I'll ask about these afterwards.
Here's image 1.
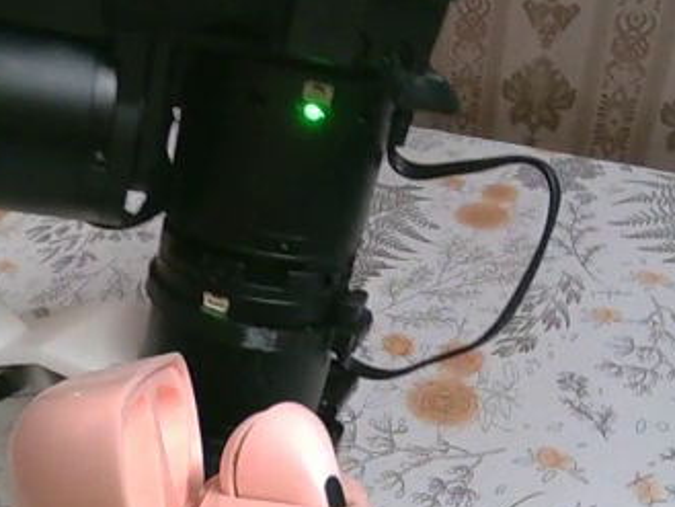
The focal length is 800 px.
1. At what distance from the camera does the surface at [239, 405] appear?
Approx. 21.9cm
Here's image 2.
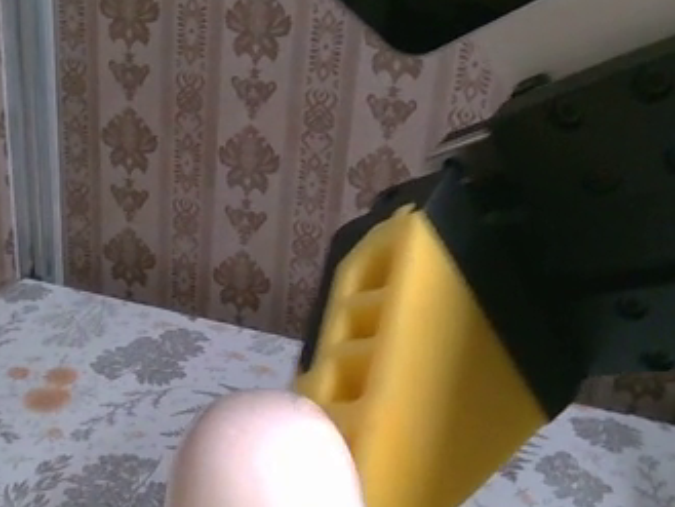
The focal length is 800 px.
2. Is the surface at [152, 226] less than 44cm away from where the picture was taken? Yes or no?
No
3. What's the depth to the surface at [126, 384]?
Approx. 69.4cm
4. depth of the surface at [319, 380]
Approx. 15.2cm
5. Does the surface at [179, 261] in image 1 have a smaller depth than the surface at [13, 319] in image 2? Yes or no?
Yes
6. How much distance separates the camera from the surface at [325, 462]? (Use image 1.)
Approx. 9.2cm
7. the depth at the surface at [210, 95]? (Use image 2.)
Approx. 83.3cm
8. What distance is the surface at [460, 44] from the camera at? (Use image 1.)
Approx. 79.1cm
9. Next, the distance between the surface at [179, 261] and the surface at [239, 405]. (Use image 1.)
Approx. 4.3cm
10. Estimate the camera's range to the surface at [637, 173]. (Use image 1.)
Approx. 68.8cm
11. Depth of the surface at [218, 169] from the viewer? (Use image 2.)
Approx. 85.6cm
